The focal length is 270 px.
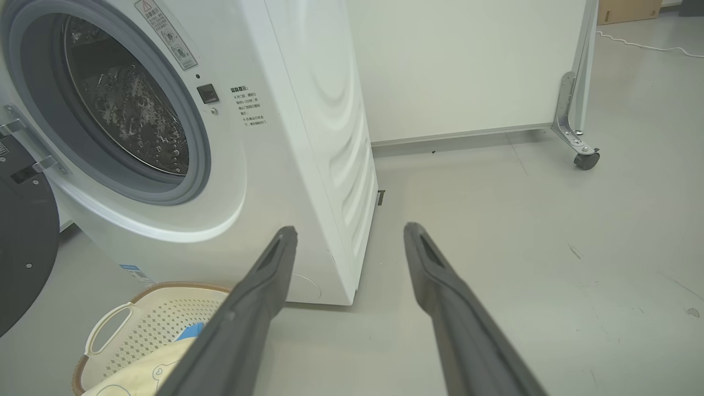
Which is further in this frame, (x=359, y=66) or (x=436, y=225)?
(x=359, y=66)

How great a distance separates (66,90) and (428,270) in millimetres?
667

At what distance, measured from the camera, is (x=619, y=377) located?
1.280ft

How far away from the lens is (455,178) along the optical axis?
88.2 cm

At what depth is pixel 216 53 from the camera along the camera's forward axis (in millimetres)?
294

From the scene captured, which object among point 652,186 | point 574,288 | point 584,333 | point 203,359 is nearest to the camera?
point 203,359

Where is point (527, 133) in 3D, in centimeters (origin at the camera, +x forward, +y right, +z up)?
(101.2, 65.7, 23.3)

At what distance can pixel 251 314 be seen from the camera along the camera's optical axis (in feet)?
0.245

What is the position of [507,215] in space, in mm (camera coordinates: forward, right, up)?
(707, 407, -52)

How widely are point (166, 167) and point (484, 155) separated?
92.9cm

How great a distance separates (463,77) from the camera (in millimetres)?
856

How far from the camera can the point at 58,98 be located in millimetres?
444

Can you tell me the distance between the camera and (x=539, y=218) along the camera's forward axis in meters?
0.677

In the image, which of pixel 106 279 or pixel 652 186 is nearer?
pixel 652 186

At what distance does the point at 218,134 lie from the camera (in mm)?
381

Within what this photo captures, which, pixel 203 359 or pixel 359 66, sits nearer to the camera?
pixel 203 359

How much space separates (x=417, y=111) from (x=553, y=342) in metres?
0.734

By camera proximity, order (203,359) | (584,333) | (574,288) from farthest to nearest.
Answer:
(574,288), (584,333), (203,359)

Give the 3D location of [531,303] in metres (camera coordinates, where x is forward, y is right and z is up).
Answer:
(0.513, 0.343, -0.205)

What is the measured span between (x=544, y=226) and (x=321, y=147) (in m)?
0.580

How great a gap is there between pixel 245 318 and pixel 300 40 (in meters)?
0.385

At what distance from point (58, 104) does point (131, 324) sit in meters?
0.431

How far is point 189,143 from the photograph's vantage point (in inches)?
15.65
